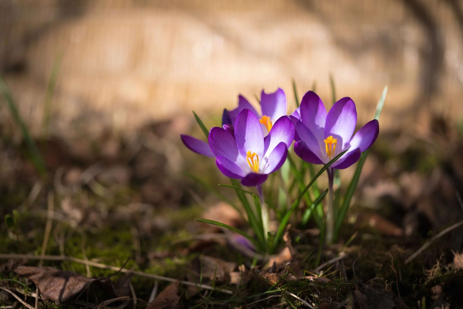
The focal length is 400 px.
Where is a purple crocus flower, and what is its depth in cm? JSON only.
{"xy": [331, 132], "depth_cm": 23.2}
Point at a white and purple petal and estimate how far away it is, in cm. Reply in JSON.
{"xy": [341, 122], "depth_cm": 23.0}
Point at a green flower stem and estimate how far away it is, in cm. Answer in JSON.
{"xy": [330, 207], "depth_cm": 25.1}
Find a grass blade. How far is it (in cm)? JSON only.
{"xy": [356, 173], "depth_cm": 25.6}
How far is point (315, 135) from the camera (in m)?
0.234
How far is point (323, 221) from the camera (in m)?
0.270
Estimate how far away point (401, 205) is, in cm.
34.9
